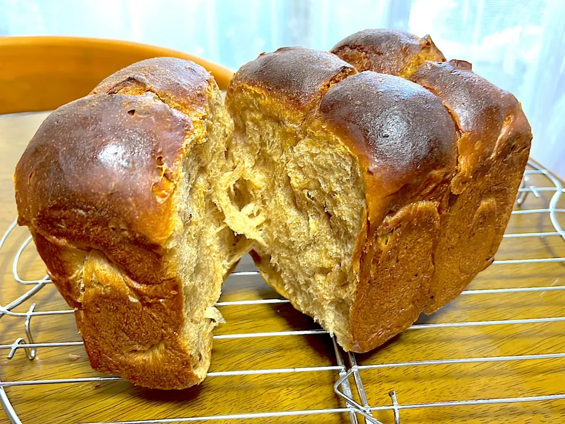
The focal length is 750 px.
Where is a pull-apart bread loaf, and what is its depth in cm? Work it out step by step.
Pixel: (135, 218)
Endpoints: (128, 67), (146, 385)
Span in the image = √((146 − 128)² + (385 − 67)²) = 319 px
Physical span ≈ 12.2 cm
Depth = focal length × physical span / span in the image = 750 × 12.2 / 319 = 28.7 cm
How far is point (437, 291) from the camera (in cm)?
33.9
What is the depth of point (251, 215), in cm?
35.6
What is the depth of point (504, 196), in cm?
34.3
